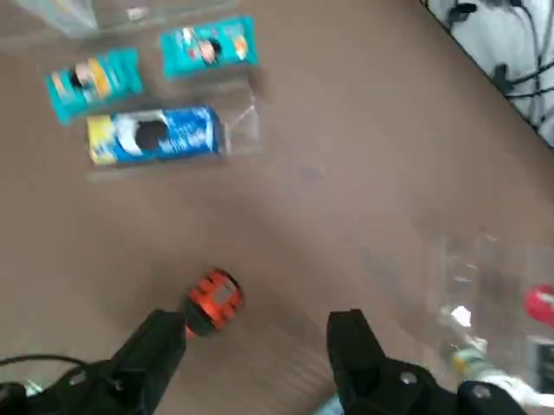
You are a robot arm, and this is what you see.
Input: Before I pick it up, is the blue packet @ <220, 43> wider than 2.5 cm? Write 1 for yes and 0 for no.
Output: 1
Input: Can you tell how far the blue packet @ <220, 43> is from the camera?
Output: Close to 41.3 cm.
